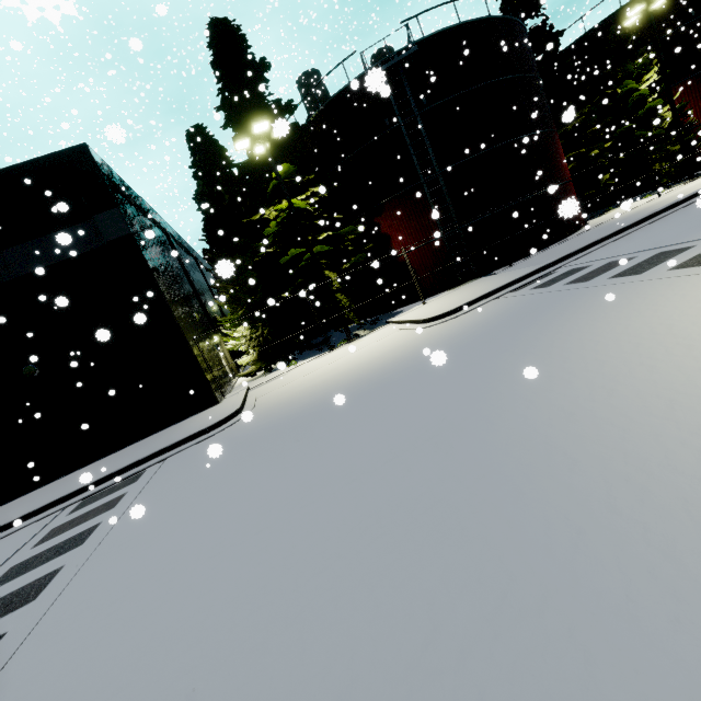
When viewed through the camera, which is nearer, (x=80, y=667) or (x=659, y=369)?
(x=80, y=667)

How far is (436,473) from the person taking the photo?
13.4 feet

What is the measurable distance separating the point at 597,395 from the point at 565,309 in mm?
4519

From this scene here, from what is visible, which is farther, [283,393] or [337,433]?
[283,393]

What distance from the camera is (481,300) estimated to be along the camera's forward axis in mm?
12891

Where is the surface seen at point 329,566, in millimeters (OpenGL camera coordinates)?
(-207, -2095, -3395)

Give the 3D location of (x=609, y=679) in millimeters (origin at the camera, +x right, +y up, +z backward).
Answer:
(1331, -1691, -1801)

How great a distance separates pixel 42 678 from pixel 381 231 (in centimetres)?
2052

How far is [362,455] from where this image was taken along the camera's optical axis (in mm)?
5348

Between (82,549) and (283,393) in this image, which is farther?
(283,393)

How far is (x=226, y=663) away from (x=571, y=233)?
24502 millimetres

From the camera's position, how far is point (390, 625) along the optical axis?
2568 mm

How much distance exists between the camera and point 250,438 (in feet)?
28.8

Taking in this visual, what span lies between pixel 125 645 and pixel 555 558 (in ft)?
13.7

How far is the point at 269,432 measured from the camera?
338 inches

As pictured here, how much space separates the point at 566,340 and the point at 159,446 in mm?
11726

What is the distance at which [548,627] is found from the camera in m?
2.14

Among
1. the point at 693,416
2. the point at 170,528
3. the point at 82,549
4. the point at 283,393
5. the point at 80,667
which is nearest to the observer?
the point at 693,416

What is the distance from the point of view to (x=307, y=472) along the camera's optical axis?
5570 mm

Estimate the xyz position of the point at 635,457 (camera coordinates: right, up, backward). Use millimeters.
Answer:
(2520, -943, -3096)

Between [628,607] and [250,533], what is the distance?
3.95 m

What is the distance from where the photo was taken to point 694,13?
73.9ft

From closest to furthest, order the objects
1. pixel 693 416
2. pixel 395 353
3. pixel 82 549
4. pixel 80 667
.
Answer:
pixel 693 416 → pixel 80 667 → pixel 82 549 → pixel 395 353
